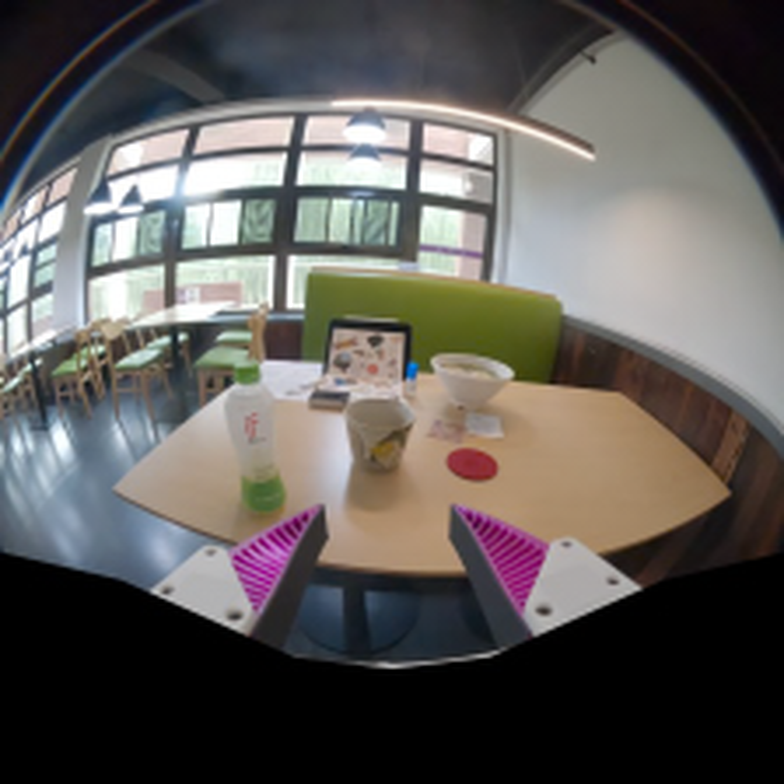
The breadth of the white bowl is about 15.2 cm.
